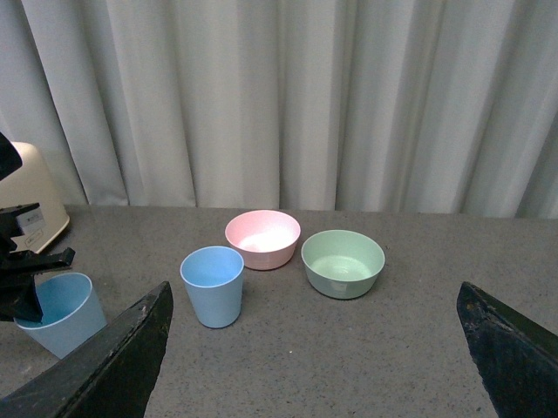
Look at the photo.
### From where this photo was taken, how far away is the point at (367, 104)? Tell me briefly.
Its depth is about 0.626 meters.

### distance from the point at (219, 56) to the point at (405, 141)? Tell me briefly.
Approximately 0.373 meters.

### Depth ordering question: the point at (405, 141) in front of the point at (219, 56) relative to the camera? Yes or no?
No

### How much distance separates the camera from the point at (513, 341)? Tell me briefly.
0.078 meters.

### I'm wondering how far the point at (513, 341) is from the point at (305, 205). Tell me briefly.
Straight line: 0.641 meters.

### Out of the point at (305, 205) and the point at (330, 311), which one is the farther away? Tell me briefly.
I'd go with the point at (305, 205).

